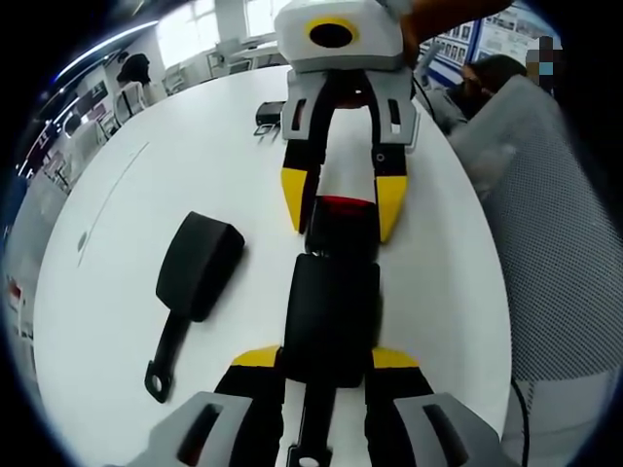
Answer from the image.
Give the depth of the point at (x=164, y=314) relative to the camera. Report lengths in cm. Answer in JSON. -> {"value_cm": 12.6}
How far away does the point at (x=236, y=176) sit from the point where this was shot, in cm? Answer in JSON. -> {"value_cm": 19.1}
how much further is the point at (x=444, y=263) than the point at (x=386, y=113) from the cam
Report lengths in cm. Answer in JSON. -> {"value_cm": 3.4}
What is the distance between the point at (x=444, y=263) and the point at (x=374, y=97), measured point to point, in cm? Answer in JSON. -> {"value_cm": 13.6}
